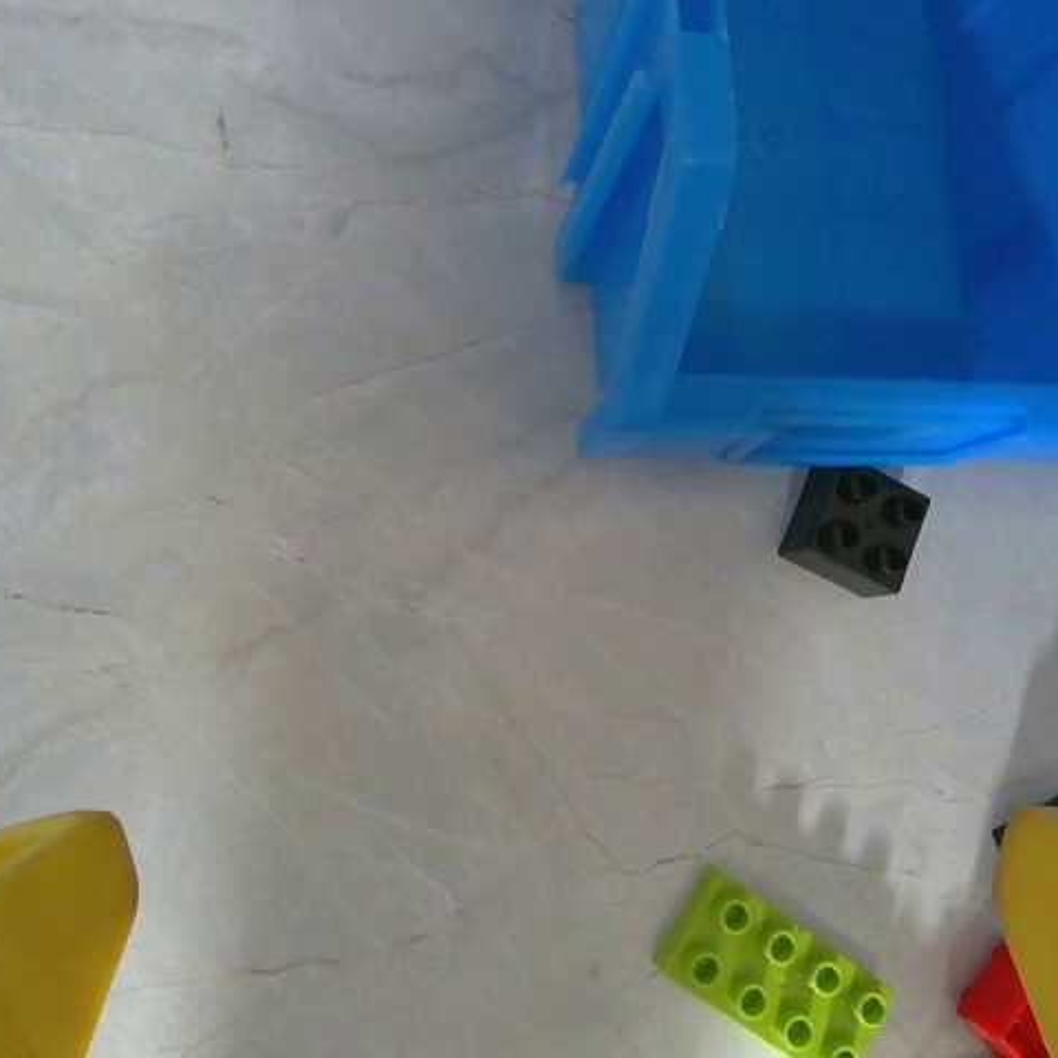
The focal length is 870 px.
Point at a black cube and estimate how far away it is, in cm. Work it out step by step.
Pixel: (856, 530)
Edge pixels: (796, 505), (913, 551)
Apparent size = √((913 − 796)² + (551 − 505)²) = 126 px
Physical size ≈ 3.6 cm
Depth = focal length × physical size ÷ apparent size = 870 × 3.6 ÷ 126 = 24.9 cm
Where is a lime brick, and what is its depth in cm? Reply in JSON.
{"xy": [774, 992], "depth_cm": 23.6}
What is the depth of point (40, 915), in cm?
7.8
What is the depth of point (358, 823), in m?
0.231
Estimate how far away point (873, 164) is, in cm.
29.0
